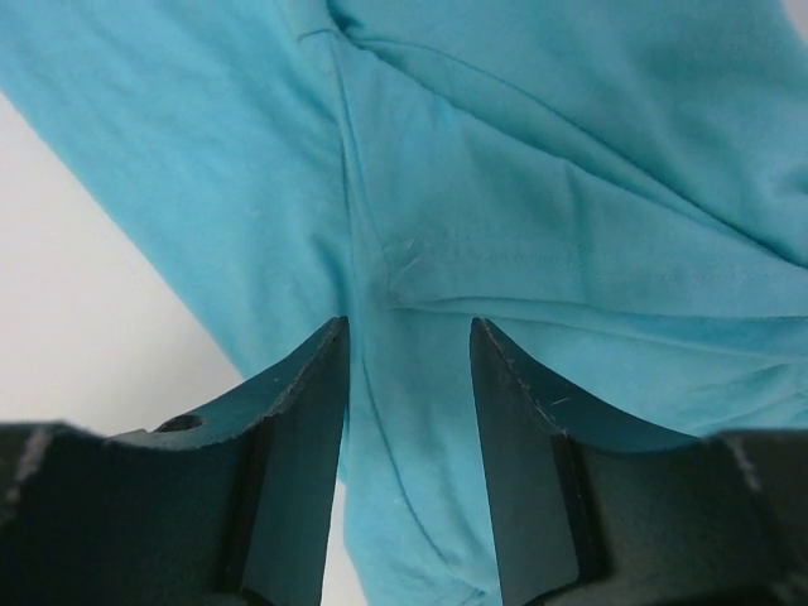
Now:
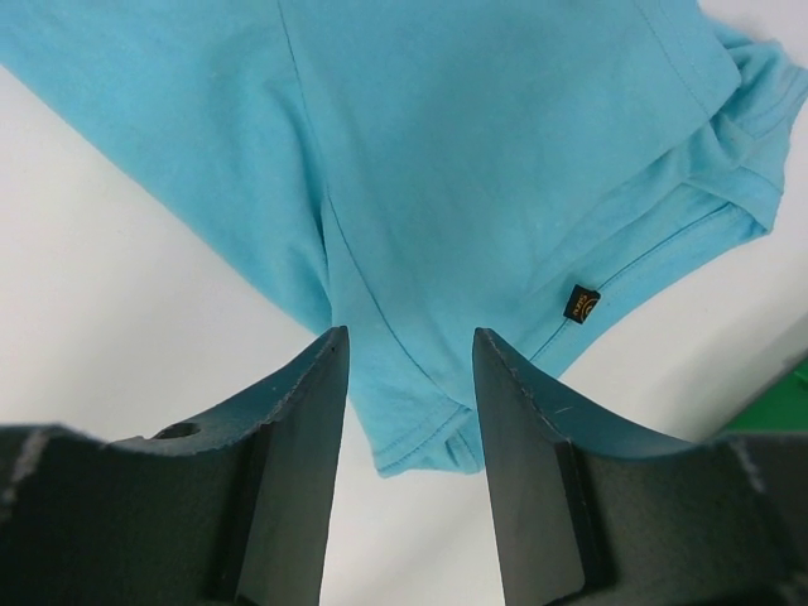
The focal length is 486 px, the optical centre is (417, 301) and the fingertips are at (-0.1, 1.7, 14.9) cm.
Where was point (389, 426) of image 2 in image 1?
[395, 602]
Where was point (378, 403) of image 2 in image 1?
[386, 577]
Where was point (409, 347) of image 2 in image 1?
[428, 528]
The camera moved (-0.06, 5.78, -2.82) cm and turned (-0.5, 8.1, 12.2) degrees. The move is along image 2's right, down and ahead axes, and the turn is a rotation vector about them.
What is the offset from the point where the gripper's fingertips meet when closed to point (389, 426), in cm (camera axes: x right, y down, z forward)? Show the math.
In image 1: (395, 602)
Lens distortion: small
Without the rotation = (395, 602) rotated by (0.5, -8.1, -12.2) degrees = (390, 603)
Disparity in y = 603 - 426 = 177 px
Pixels from centre = 603 - 301 = 302 px
Depth = (focal length * move down - pixels from centre * move ahead) / disparity = (486 * 5.78 - 302 * (-2.82)) / 177 = (2809.08 - (-851.64)) / 177 = 3660.72 / 177 = 20.7 cm
Right of the camera = (x - centre x) * depth / focal length = (389 - 417) * 20.7 / 486 = -1.2 cm
Down from the camera = (y - centre y) * depth / focal length = (426 - 301) * 20.7 / 486 = 5.3 cm
Offset = (right, down, depth) - fingertips = (-1.2, 5.3, 20.7) - (-0.1, 1.7, 14.9) = (-1.1, 3.6, 5.8) cm
Between the fingers? no
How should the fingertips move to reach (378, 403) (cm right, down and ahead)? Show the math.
In image 1: (386, 577)
Lens distortion: small
Without the rotation = (386, 577) rotated by (0.5, -8.1, -12.2) degrees = (376, 582)
Disparity in y = 582 - 403 = 179 px
Pixels from centre = 582 - 301 = 281 px
Depth = (focal length * move down - pixels from centre * move ahead) / disparity = (486 * 5.78 - 281 * (-2.82)) / 179 = (2809.08 - (-792.42)) / 179 = 3601.5 / 179 = 20.1 cm
Right of the camera = (x - centre x) * depth / focal length = (378 - 417) * 20.1 / 486 = -1.6 cm
Down from the camera = (y - centre y) * depth / focal length = (403 - 301) * 20.1 / 486 = 4.2 cm
Offset = (right, down, depth) - fingertips = (-1.6, 4.2, 20.1) - (-0.1, 1.7, 14.9) = (-1.5, 2.5, 5.2) cm
Between the fingers? no
